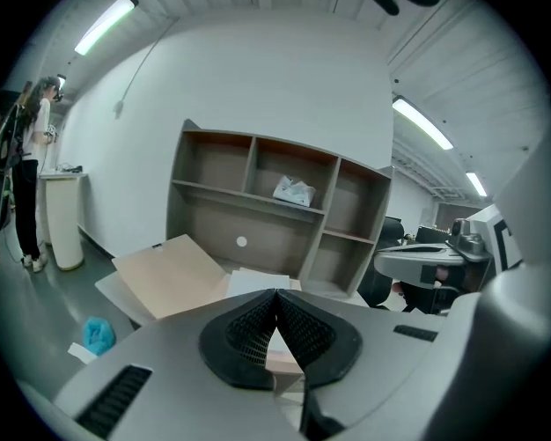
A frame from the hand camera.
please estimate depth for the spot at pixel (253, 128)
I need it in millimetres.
Approx. 543 millimetres.
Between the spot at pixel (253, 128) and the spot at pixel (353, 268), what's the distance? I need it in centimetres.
Approx. 82.1 centimetres.
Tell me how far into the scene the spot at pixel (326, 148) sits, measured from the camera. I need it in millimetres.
Approx. 545 millimetres.
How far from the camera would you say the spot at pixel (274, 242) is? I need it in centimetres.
Approx. 61.6 centimetres.
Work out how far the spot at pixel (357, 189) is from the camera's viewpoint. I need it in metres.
Approx. 0.566 metres.
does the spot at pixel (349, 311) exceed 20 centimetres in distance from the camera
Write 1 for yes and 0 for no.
0
